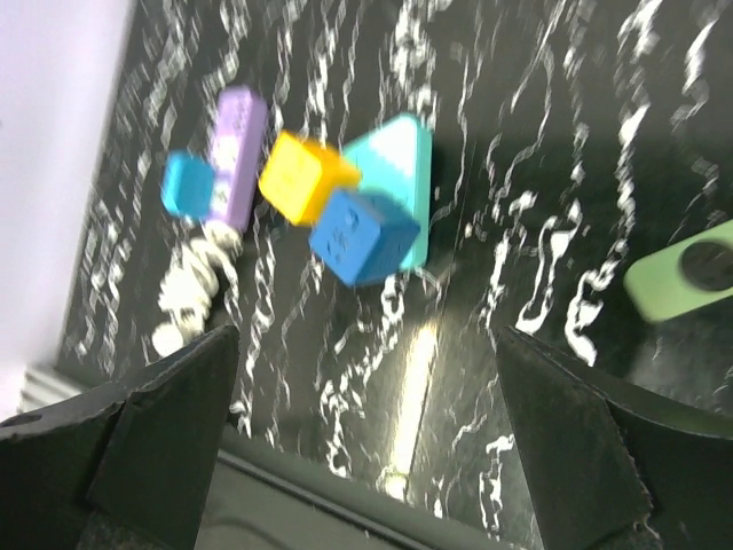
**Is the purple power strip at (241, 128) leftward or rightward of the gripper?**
It's left for the purple power strip at (241, 128).

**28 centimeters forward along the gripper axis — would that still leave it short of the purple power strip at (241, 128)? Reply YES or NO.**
YES.

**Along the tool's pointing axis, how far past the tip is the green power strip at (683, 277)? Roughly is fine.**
5 inches more.

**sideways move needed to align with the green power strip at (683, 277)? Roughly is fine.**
That's 9 inches to the right.

